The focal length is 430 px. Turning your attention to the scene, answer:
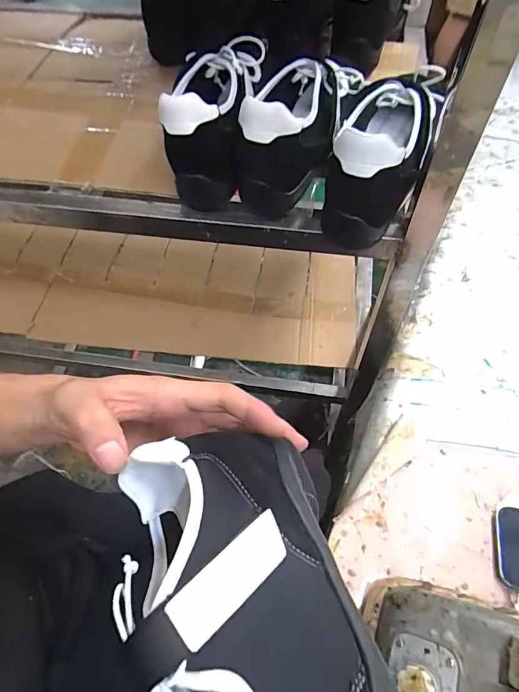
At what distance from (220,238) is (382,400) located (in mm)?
258

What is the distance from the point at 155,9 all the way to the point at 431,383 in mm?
592

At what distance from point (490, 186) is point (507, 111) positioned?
0.212 metres

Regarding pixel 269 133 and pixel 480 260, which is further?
pixel 480 260

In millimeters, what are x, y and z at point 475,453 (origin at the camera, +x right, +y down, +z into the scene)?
(225, 112, 449)

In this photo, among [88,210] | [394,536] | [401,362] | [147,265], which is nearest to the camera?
[394,536]

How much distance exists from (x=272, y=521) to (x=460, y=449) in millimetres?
325

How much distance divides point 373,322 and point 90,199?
1.231 feet

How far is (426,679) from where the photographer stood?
300 mm

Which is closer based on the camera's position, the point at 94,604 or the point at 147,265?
the point at 94,604

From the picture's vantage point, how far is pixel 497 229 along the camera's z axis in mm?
628

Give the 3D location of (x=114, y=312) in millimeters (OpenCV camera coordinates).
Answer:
(-288, -67, 857)

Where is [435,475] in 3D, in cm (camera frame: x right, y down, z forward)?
(18.0, 13.3, 44.1)

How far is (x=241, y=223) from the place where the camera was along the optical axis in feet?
1.428

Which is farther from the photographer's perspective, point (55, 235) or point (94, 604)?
point (55, 235)

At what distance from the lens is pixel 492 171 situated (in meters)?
0.696

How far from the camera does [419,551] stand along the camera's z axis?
0.406 meters

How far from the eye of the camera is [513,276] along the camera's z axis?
0.577 metres

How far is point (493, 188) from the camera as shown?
0.678m

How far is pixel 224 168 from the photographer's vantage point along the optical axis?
39.8 cm

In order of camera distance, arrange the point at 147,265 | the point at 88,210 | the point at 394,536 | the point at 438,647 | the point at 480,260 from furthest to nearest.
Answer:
the point at 147,265 → the point at 480,260 → the point at 88,210 → the point at 394,536 → the point at 438,647

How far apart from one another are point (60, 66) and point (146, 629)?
72.4 cm

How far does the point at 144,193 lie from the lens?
18.01 inches
